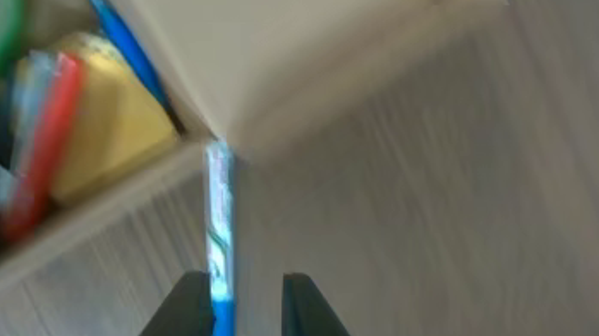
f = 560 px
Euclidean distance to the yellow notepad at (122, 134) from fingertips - 24 centimetres
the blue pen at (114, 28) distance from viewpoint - 32 centimetres
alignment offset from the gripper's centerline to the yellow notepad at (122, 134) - 8 centimetres left / 9 centimetres down
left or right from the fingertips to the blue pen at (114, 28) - Left
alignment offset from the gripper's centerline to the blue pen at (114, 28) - 8 centimetres left / 3 centimetres down
